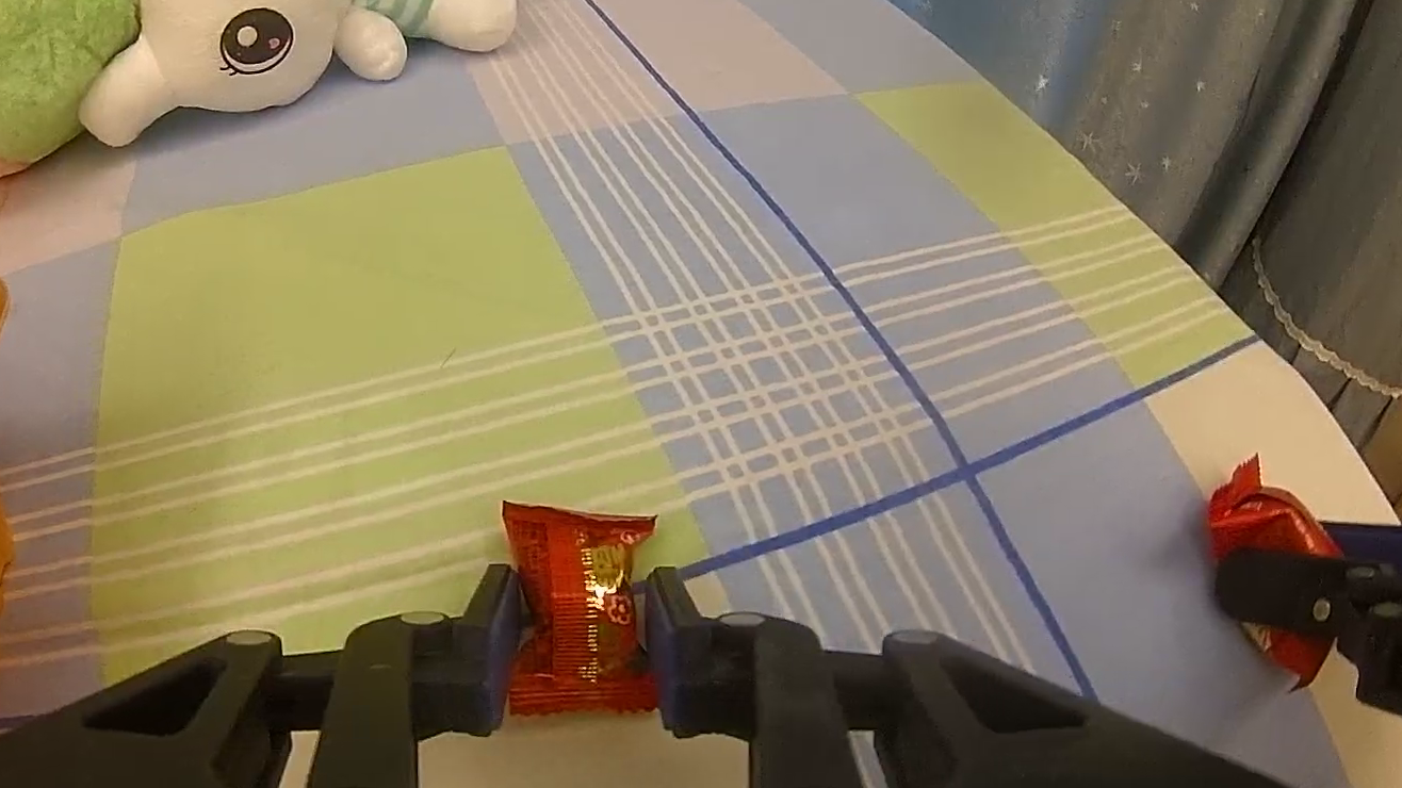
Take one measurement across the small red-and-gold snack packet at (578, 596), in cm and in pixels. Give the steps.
True size ≈ 4.0 cm
Edge pixels: (578, 511), (580, 713)
Apparent size = sqrt((580 - 578)^2 + (713 - 511)^2) = 202 px
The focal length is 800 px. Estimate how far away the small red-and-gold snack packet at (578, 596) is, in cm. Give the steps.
Distance from the camera = focal length * true size / apparent size = 800 * 4.0 / 202 = 15.8 cm
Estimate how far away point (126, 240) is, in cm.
24.7
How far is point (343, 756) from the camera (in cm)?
6.8
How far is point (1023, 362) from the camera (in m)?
0.209
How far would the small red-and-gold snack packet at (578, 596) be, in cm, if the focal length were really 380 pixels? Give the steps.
Distance from the camera = focal length * true size / apparent size = 380 * 4.0 / 202 = 7.5 cm
